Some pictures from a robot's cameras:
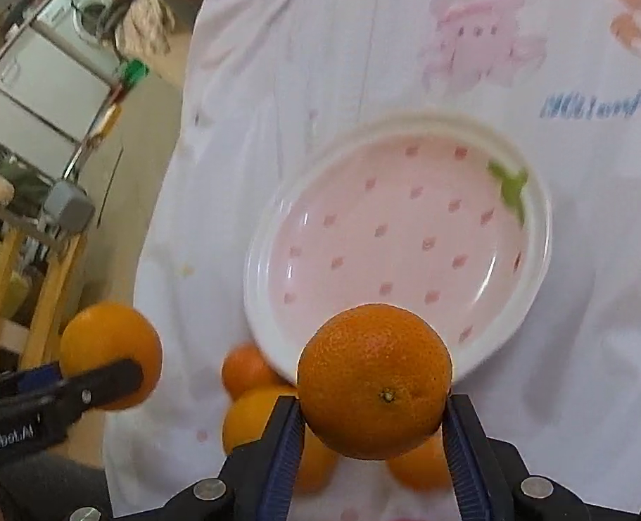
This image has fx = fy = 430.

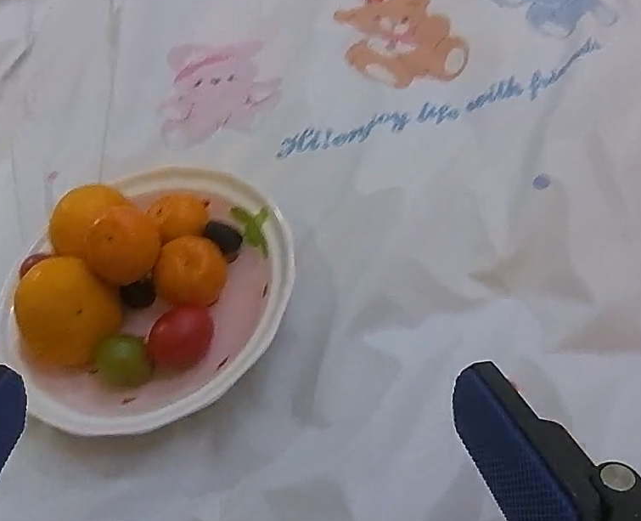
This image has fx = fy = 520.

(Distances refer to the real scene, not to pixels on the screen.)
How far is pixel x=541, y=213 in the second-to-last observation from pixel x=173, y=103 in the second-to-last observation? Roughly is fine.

Looks like 189 cm.

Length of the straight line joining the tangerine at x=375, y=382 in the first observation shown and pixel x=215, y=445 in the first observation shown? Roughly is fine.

About 21 cm.

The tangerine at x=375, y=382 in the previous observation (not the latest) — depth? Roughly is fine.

10 cm or so.

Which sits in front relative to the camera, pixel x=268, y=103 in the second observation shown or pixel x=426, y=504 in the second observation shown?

That's pixel x=426, y=504 in the second observation shown.

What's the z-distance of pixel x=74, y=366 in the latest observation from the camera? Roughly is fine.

Roughly 29 cm.

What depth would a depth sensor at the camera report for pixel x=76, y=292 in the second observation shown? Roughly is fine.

Somewhere near 26 cm.

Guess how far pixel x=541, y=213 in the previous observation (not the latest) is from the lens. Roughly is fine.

I'd say 21 cm.

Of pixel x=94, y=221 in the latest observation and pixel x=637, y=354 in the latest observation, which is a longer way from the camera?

The more distant is pixel x=94, y=221 in the latest observation.

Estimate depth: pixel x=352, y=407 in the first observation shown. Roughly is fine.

That's 10 cm.

